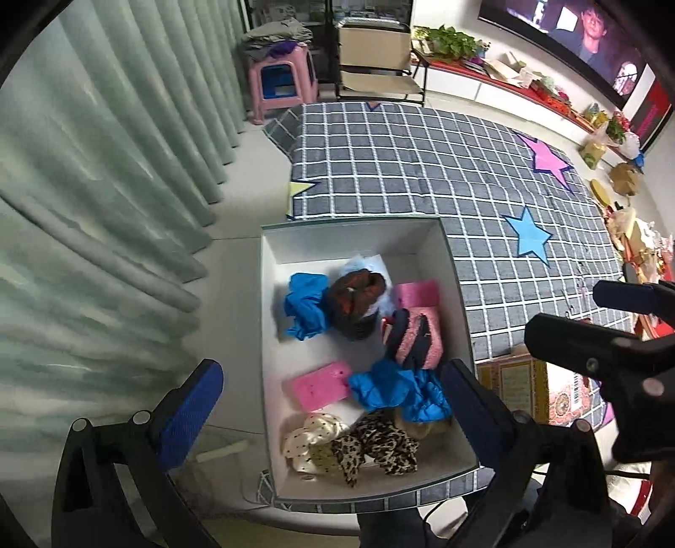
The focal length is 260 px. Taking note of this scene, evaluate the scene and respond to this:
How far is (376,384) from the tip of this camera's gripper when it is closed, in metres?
0.16

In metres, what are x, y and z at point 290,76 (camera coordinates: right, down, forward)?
(-0.238, -1.232, 1.129)

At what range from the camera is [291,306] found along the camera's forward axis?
267 millimetres

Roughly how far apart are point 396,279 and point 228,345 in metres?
0.73

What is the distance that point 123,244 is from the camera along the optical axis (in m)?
0.53

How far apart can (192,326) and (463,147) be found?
996 mm

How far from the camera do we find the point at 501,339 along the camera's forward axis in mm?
315

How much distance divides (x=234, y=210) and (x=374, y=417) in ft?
3.37

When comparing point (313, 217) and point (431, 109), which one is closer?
point (313, 217)

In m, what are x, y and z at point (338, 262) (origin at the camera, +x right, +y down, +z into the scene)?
(0.011, -0.033, 0.351)

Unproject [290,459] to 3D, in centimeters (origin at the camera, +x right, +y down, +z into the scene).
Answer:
(-4.6, 19.2, 24.0)

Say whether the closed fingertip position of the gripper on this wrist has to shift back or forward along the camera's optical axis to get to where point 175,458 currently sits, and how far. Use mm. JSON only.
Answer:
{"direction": "back", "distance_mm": 69}

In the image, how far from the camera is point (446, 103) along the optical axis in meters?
1.33

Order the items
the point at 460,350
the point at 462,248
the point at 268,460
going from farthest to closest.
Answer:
the point at 462,248
the point at 460,350
the point at 268,460

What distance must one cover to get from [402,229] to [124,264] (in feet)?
2.07

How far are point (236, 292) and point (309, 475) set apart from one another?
0.80 meters

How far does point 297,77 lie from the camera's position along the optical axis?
98.5 cm

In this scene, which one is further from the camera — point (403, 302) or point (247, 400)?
point (247, 400)

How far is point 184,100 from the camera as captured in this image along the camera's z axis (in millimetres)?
621

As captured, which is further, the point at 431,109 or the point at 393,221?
the point at 431,109

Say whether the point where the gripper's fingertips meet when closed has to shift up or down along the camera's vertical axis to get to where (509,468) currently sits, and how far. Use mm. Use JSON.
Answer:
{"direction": "down", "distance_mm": 17}

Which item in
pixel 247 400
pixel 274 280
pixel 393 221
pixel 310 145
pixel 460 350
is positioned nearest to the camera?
pixel 460 350

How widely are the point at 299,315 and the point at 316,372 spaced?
0.07 meters

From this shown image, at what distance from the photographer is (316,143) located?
1.408ft

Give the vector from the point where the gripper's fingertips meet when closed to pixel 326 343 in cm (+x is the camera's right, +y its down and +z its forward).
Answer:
(-0.5, 3.4, 18.4)

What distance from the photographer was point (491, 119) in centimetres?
129.4

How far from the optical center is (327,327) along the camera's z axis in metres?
0.27
